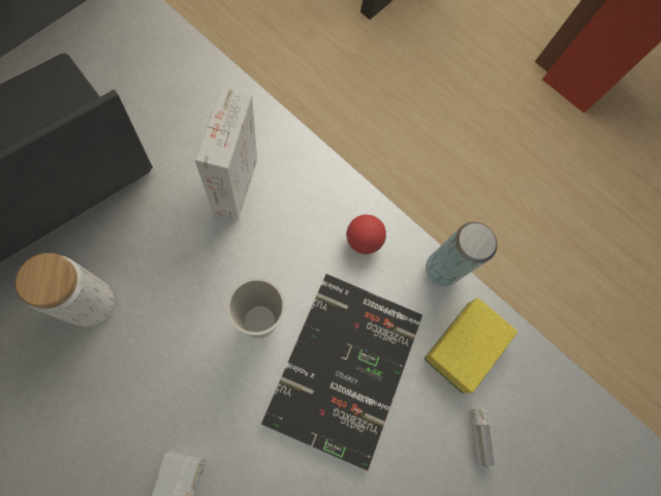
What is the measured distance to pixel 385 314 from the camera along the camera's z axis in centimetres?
67.9

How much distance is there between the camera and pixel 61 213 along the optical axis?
65.1cm

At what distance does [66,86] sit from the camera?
28.88 inches

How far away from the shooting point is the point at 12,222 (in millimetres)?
590

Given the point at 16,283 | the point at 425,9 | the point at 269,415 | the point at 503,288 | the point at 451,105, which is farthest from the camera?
the point at 425,9

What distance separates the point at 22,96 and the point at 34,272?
341mm

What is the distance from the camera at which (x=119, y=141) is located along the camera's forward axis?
0.585 metres

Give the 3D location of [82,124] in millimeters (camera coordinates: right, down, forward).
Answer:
(-256, -127, 508)

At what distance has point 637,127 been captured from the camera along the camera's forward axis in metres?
1.883

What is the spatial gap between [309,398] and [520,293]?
3.922 feet

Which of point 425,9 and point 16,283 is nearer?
point 16,283

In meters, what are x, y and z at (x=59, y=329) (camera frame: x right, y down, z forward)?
(-0.353, 0.106, 0.644)

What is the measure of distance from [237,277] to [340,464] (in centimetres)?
28.1

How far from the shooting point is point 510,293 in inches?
64.27

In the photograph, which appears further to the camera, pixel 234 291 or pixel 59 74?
pixel 59 74

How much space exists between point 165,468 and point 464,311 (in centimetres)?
42.7

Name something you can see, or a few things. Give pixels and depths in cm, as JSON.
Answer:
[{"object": "book", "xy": [344, 372], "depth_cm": 65.1}, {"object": "cup", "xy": [256, 307], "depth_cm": 67.4}, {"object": "box", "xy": [228, 153], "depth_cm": 56.0}, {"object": "jar", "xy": [63, 289], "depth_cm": 52.5}]

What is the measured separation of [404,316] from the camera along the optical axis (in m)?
0.681
